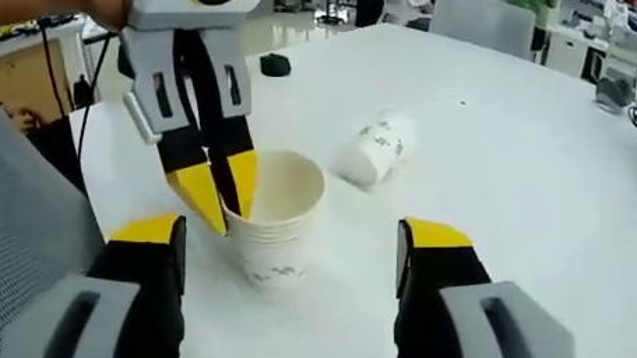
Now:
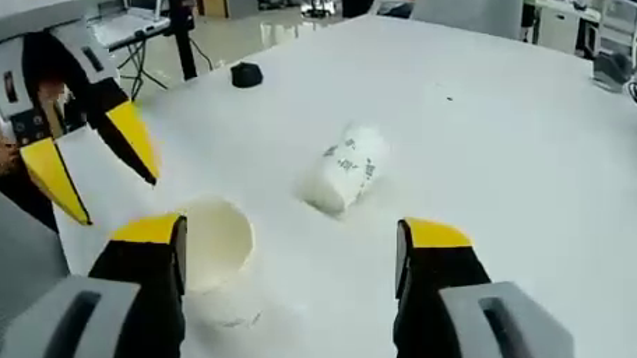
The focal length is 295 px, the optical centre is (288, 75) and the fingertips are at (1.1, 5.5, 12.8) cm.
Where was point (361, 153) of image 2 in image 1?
[393, 133]
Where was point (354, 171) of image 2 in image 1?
[387, 148]
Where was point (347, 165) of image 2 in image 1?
[381, 142]
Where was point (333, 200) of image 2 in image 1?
[366, 172]
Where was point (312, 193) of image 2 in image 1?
[345, 166]
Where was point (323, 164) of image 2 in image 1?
[358, 140]
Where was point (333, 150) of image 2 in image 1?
[367, 130]
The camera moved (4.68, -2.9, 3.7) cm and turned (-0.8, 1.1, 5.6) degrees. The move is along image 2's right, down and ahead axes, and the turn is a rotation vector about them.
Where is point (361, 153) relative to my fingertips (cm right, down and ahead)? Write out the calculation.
In image 1: (393, 133)
Lens distortion: small
Corrected for the turn = (393, 133) rotated by (0.8, -1.1, -5.6) degrees = (391, 118)
Disparity in y = 118 − 153 = -35 px
Pixels from centre = 118 − 75 = 43 px
Depth = (focal length × move down − pixels from centre × move ahead) ÷ disparity = (295 × (-2.9) − 43 × 3.7) ÷ (-35) = (-855.5 − 159.1) ÷ (-35) = -1014.6 ÷ (-35) = 29.0 cm
Right of the camera ≈ 7.5 cm
Down from the camera ≈ 8.1 cm
From the fingertips = (right, down, depth) − fingertips = (7.5, 8.1, 29.0) − (1.1, 5.5, 12.8) = (6.4, 2.6, 16.2) cm
Would the fingertips close on that exact spot? no
